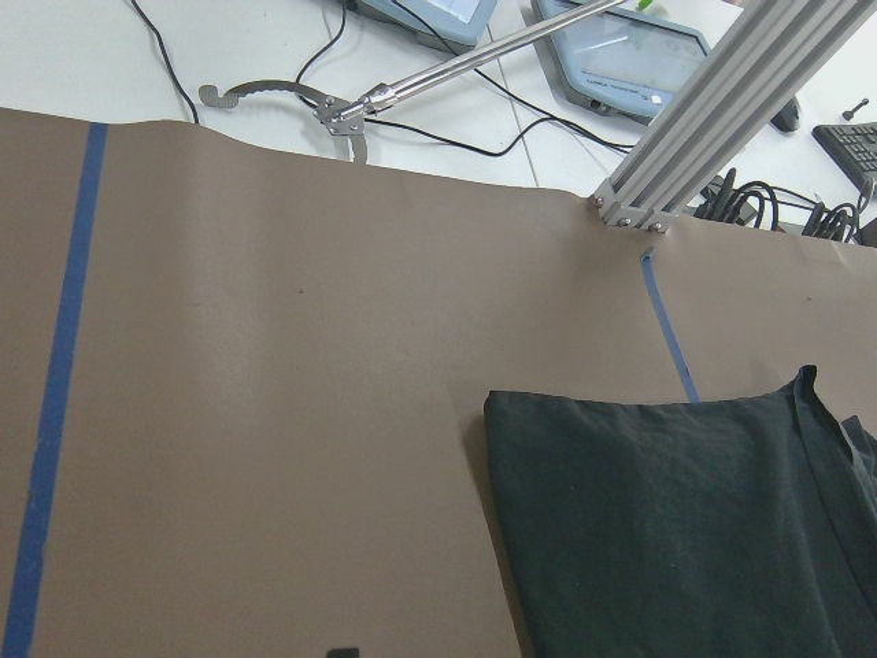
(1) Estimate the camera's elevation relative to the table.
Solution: The camera is at 31.9 cm.
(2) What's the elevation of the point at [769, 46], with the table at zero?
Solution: Its height is 17.4 cm.
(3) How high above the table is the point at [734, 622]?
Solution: It's 0.0 cm up.
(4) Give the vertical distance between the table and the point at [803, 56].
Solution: Its height is 17.5 cm.
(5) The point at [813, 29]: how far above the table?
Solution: Its height is 19.2 cm.
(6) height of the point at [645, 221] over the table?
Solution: Its height is 1.6 cm.
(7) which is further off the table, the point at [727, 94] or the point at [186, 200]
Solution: It's the point at [727, 94].
